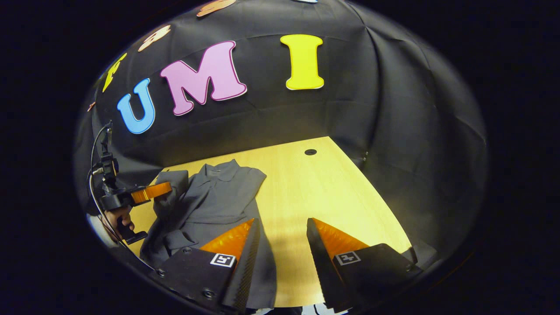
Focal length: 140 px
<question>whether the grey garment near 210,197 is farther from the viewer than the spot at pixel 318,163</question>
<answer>No.</answer>
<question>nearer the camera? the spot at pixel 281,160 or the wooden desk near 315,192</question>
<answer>The wooden desk near 315,192.</answer>
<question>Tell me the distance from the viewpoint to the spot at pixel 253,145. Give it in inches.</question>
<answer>27.4 inches.</answer>
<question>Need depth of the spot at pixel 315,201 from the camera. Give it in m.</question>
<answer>0.358 metres.</answer>
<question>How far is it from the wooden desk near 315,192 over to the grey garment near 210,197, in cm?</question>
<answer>34.6 centimetres.</answer>
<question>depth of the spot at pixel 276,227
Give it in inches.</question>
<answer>12.0 inches.</answer>
